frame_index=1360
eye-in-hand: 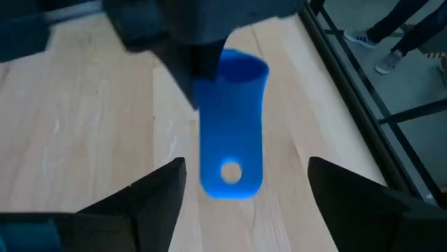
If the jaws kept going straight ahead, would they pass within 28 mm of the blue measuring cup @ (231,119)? Yes.
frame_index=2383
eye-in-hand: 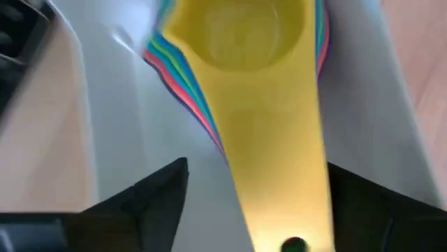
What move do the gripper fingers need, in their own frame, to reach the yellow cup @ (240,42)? 5 mm left, 56 mm up, 12 mm back.
